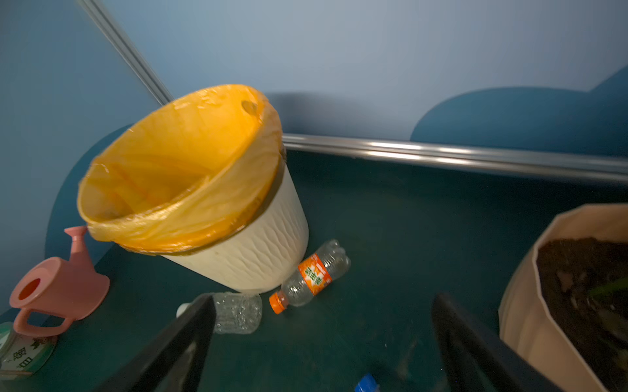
Measured from the camera, the spot at pixel <460, 144> is forty-seven centimetres away.
The spot at pixel <221, 345> has a depth from the camera of forty centimetres.
The distance from the camera to the spot at pixel <141, 18> exceeds that to the spot at pixel <64, 367> by ten centimetres.
